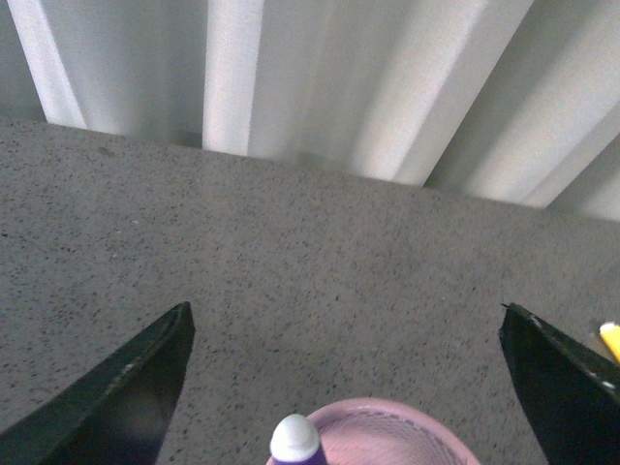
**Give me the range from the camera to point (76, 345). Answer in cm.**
~22.5 cm

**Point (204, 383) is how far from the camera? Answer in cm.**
~22.9 cm

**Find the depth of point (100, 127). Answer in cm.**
~35.3 cm

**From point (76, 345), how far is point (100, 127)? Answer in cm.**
~21.6 cm

